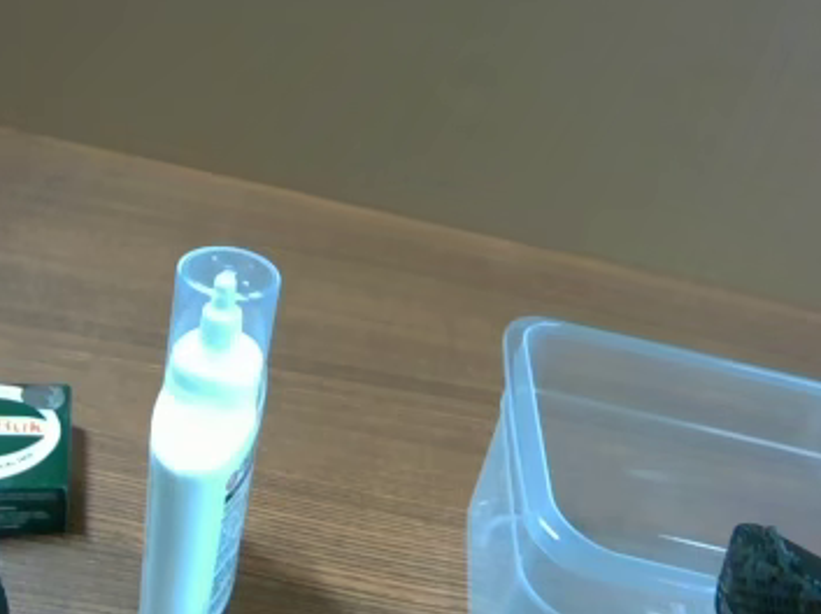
(1) Tell me the gap between the fingertips and the bottle. Answer in centimeters. Answer in a sentence.
Solution: The separation between the fingertips and the bottle measures 12.5 cm.
(2) gripper has to go right for the container at 664,445? Answer yes or no.
Solution: yes
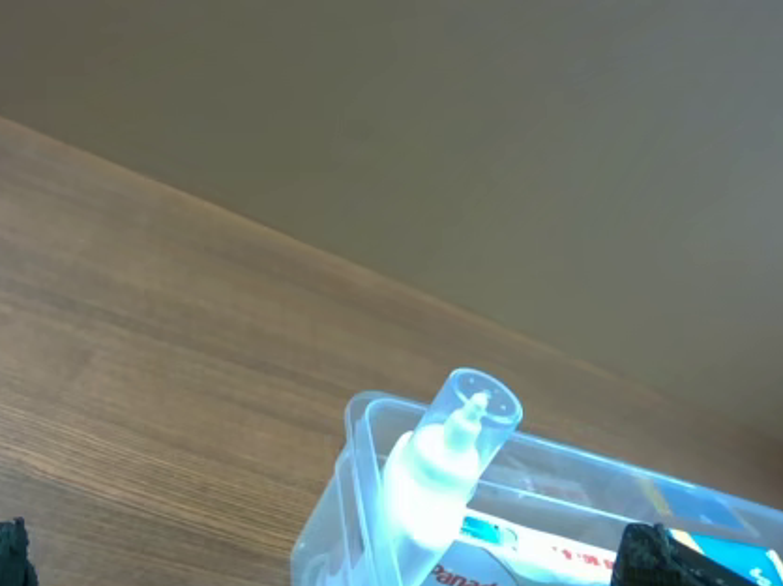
(3) Tell me the gap between the fingertips and the container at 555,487. Answer in centimeters. Answer in a sentence.
Solution: The separation between the fingertips and the container measures 27.6 cm.
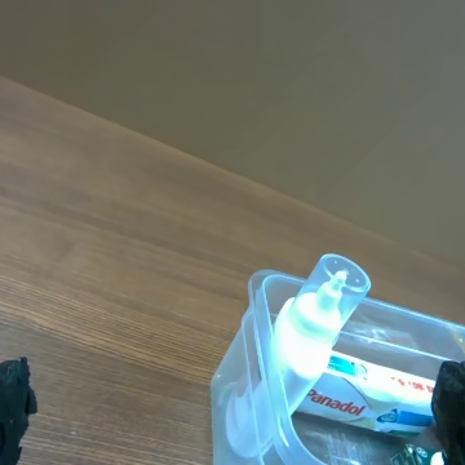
(4) Tell me the gap between the fingertips and the container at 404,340. Answer in centimeters. Answer in a sentence.
Solution: The separation between the fingertips and the container measures 28.6 cm.
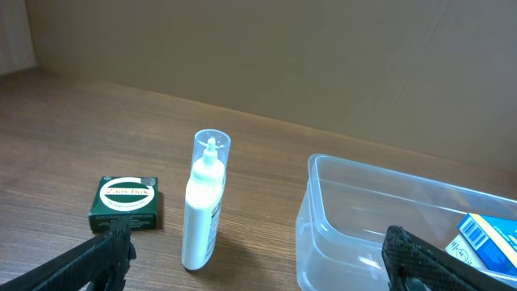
(5) Tell me the gap between the fingertips and the bottle. Answer in centimeters. Answer in a sentence.
Solution: The separation between the fingertips and the bottle measures 12.4 cm.
